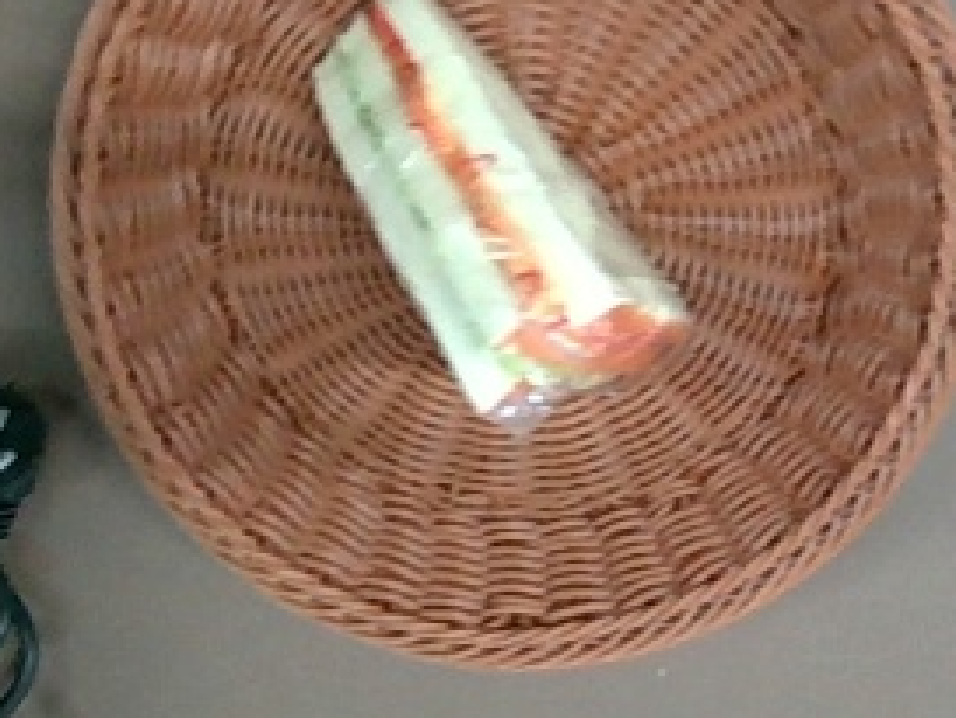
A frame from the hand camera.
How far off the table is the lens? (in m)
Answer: 0.477
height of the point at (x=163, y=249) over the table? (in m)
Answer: 0.028
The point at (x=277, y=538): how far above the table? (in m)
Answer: 0.047
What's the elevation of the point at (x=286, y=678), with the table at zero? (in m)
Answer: 0.000
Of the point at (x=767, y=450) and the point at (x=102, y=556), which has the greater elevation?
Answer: point at (x=767, y=450)
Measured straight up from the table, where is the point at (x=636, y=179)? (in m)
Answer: 0.020
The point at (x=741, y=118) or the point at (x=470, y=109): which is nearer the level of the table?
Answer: point at (x=741, y=118)
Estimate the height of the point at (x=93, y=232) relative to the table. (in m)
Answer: 0.055
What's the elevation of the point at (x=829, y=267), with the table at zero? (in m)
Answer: 0.016
